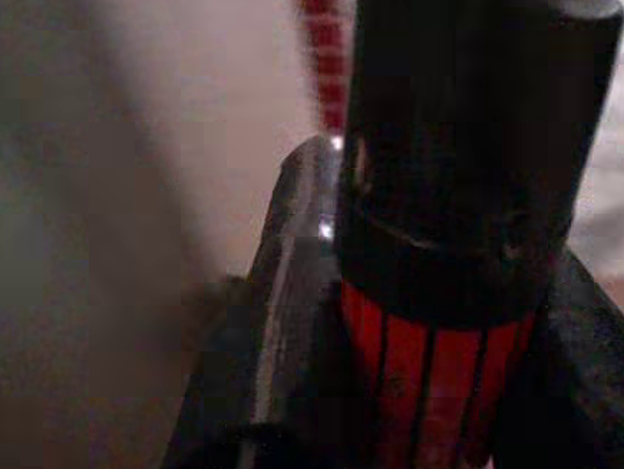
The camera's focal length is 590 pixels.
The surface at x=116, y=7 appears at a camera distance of 83.4 cm.
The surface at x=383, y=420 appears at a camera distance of 6.6 cm.
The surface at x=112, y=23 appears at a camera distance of 84.7 cm.
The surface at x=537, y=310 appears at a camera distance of 6.2 cm.
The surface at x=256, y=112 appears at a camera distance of 89.5 cm.
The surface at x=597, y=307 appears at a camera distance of 6.3 cm.
